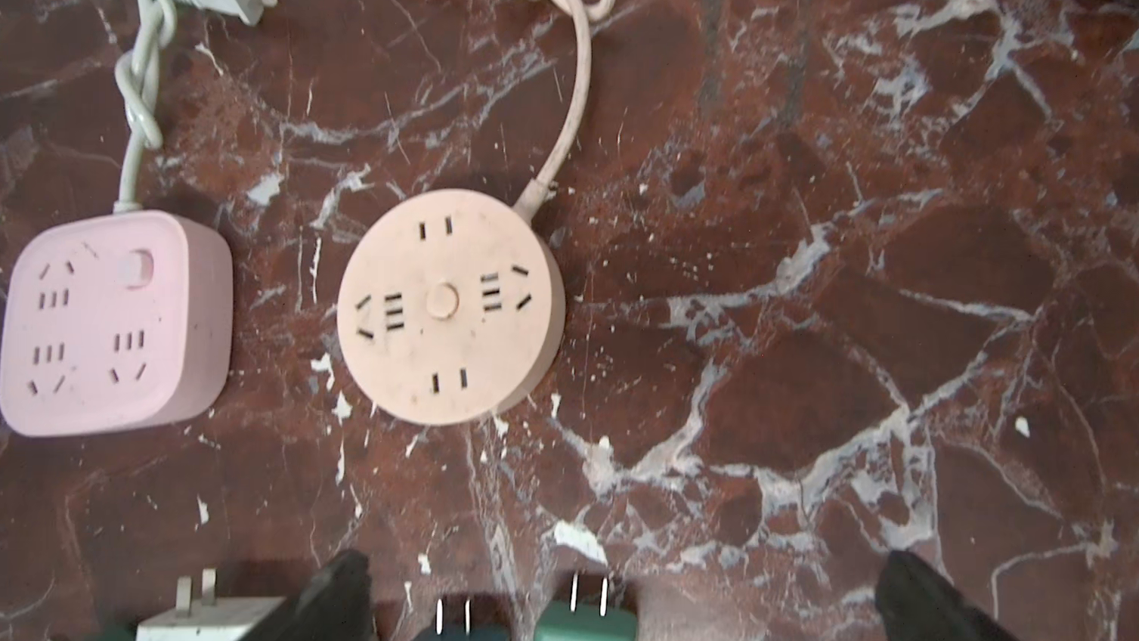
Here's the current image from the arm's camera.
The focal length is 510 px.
The estimated width of the round beige power strip is 4 in.
